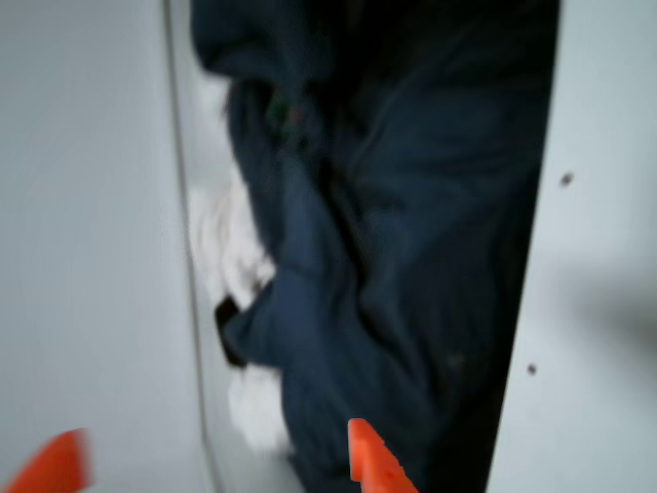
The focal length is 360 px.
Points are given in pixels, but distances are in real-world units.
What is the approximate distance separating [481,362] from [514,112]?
31.6cm

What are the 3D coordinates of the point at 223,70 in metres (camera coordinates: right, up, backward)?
(-0.182, 0.319, -0.630)

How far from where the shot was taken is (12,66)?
2.592 feet

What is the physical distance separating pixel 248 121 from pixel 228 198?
449 mm

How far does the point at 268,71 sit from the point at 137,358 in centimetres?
115.8

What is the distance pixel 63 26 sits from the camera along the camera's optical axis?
0.791 meters

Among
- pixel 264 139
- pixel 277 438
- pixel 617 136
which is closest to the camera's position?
pixel 617 136

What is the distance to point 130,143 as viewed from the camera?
0.963m

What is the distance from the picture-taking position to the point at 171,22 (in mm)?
803

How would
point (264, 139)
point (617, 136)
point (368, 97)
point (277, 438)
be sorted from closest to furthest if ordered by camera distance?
point (617, 136) → point (368, 97) → point (264, 139) → point (277, 438)

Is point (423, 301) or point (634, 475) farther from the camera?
point (423, 301)

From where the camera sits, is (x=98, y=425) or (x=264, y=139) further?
(x=98, y=425)

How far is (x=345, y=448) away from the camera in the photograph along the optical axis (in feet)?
2.129

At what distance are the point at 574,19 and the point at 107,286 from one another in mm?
1264

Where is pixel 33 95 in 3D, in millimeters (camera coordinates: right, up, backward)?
(-691, 369, -829)

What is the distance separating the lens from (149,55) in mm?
876

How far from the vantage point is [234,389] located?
118.1cm

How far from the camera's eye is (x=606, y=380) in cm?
26.7

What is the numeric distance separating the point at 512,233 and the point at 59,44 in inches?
40.19

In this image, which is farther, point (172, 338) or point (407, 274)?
point (172, 338)

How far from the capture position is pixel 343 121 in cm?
50.6

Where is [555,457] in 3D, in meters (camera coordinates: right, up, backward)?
(0.199, -0.179, -0.307)

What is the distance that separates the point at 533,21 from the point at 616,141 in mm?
147
